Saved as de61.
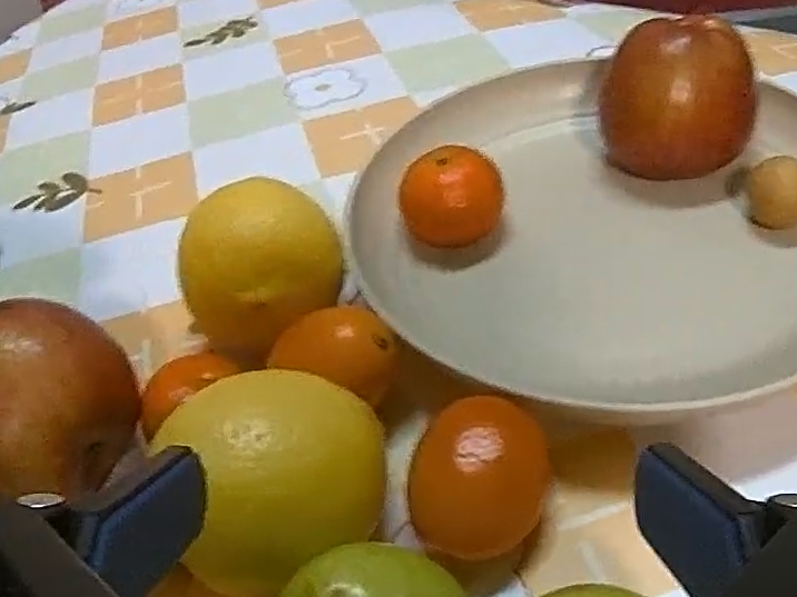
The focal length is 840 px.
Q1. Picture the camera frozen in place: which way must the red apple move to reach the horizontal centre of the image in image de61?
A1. Left

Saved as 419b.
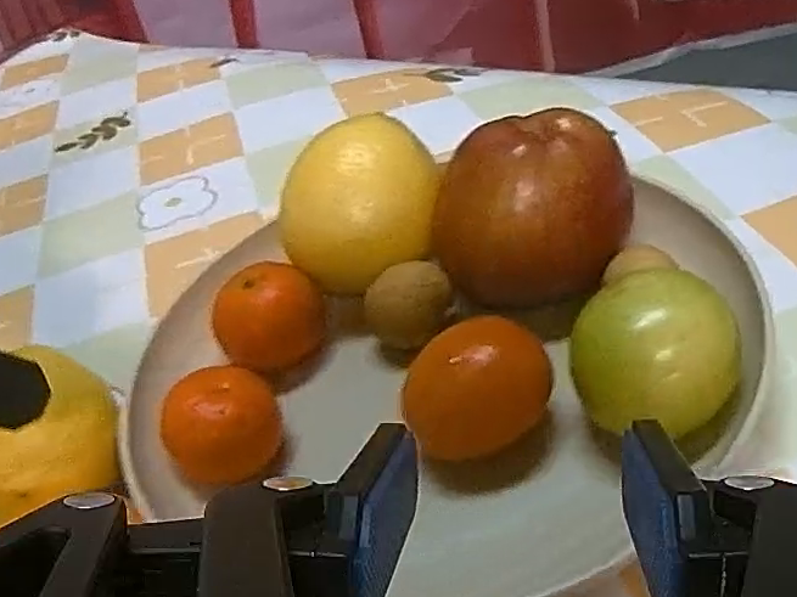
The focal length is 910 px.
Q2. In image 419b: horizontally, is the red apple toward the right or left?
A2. Right

